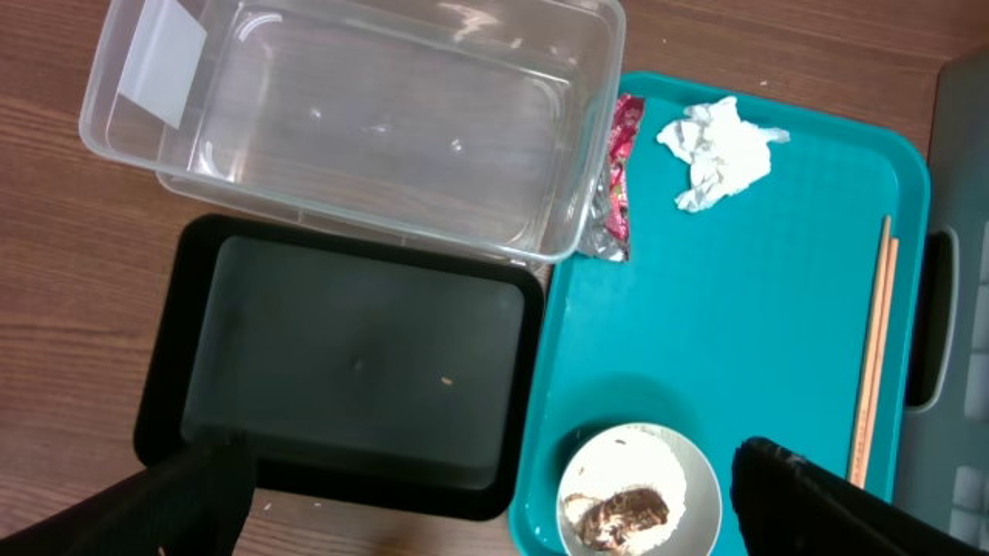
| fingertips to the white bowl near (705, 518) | 35.2 centimeters |
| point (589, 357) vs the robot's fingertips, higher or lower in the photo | Higher |
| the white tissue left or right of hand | Right |
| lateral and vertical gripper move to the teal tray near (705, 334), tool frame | 17.5 centimeters right, 15.3 centimeters down |
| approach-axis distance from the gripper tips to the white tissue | 34.0 centimeters |
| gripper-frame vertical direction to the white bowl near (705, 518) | Down |
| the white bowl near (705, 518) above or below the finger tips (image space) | Below |
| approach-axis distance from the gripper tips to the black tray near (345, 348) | 26.1 centimeters |
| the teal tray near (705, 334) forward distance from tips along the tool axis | 28.5 centimeters |
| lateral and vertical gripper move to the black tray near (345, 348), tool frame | 11.9 centimeters left, 15.1 centimeters down |
